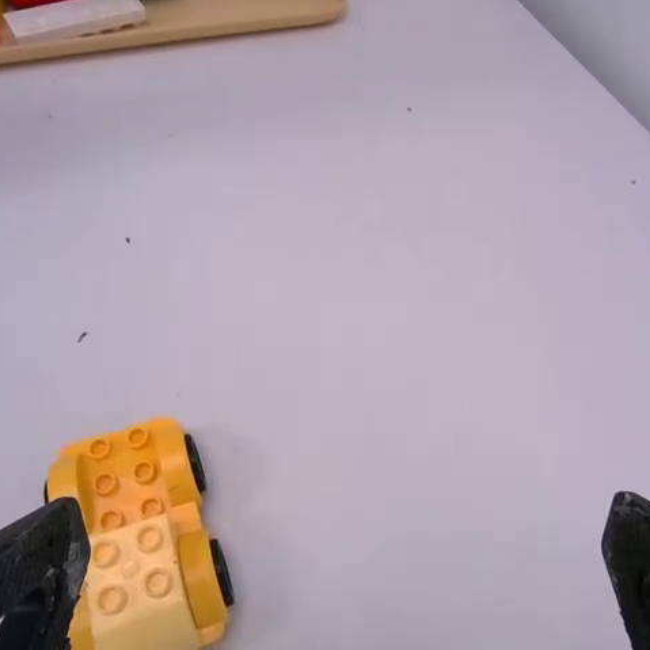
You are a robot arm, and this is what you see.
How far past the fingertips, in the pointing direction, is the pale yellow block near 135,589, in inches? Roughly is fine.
Roughly 2 inches
